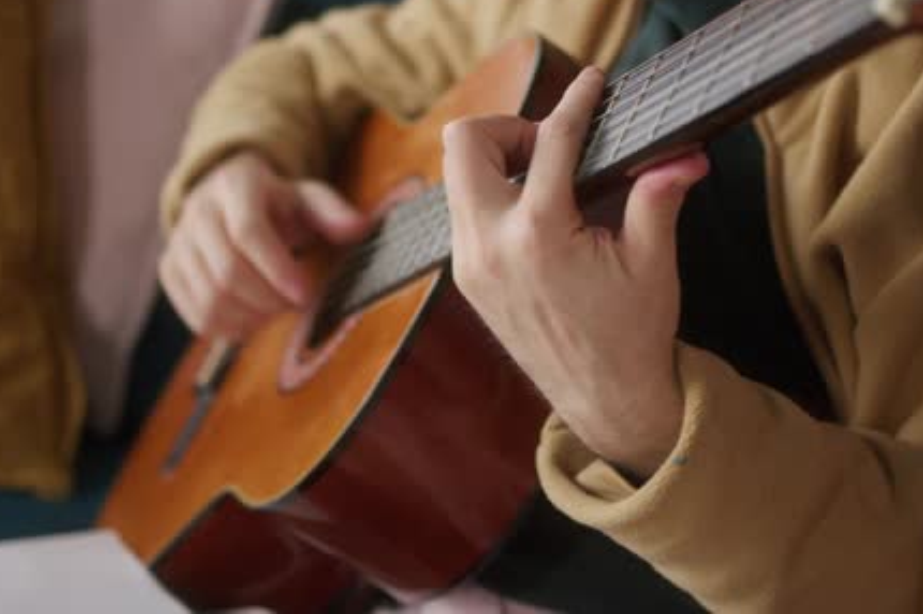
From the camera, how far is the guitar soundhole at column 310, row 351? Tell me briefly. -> 1.24 m.
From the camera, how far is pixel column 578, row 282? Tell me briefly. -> 0.87 m.
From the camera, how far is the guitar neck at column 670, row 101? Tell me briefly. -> 0.88 m.
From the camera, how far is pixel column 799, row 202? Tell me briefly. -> 1.04 m.
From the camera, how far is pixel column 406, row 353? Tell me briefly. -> 1.06 m.
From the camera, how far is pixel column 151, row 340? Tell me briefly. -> 1.63 m.
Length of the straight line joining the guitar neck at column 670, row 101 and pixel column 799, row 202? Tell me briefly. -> Approximately 0.19 m.
